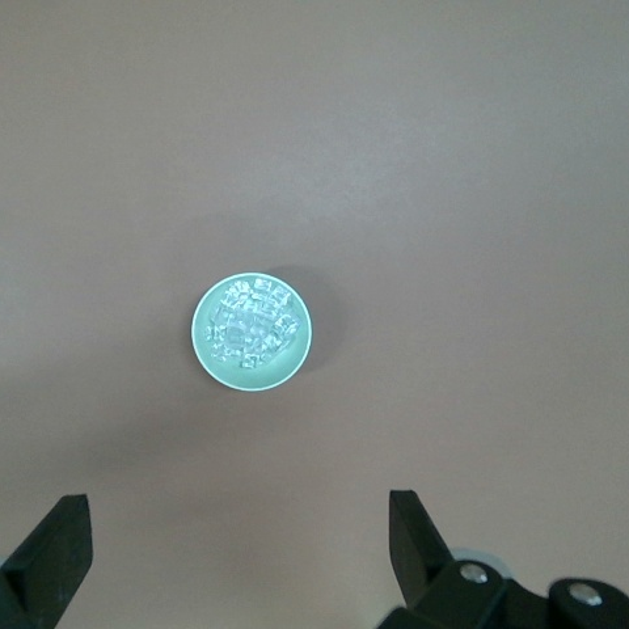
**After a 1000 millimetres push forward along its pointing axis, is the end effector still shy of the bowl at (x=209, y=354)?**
No

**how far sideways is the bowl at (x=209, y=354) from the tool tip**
6 centimetres to the left

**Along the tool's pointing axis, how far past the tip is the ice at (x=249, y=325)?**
44 centimetres

